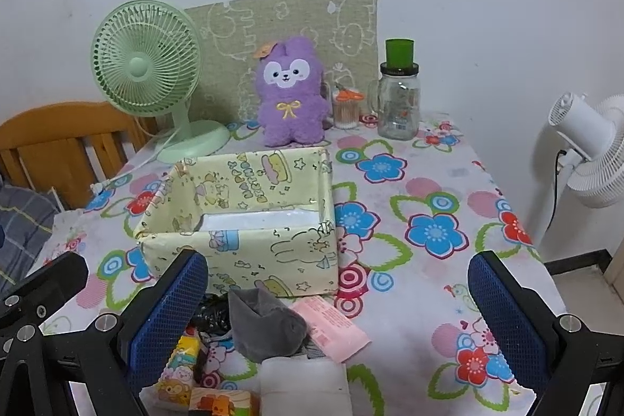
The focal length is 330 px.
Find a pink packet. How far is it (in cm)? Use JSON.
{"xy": [335, 332], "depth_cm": 26.7}
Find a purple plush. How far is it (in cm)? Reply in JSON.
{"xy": [287, 81], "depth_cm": 60.4}
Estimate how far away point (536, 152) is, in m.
0.790
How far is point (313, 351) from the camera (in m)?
0.263
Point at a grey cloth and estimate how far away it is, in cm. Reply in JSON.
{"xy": [264, 327], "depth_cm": 23.5}
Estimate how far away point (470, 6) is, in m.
0.616
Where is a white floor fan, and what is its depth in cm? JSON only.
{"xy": [611, 139], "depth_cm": 53.7}
